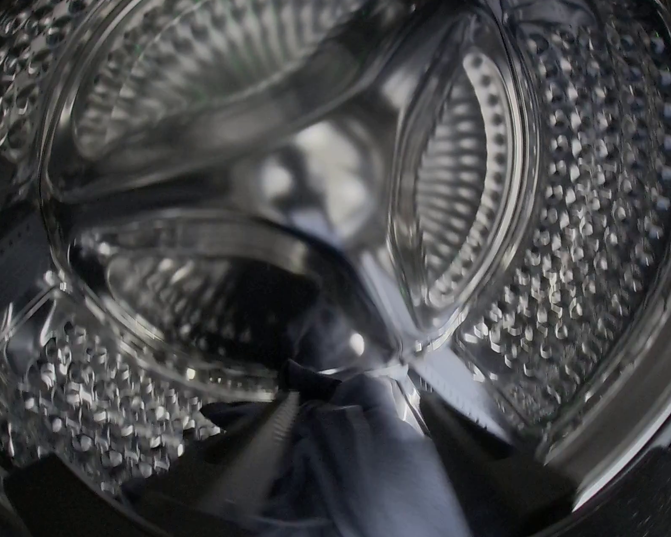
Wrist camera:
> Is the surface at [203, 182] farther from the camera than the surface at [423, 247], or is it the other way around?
the surface at [423, 247]
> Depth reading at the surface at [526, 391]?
16.8 cm
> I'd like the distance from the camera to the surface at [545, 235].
19.0 cm
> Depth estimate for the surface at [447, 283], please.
24.9 cm
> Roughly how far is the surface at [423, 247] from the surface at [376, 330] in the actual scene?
10.1 cm
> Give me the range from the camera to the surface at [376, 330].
23.2 cm
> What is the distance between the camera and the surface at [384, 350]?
24.7 cm
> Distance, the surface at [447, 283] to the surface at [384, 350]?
11.1 cm
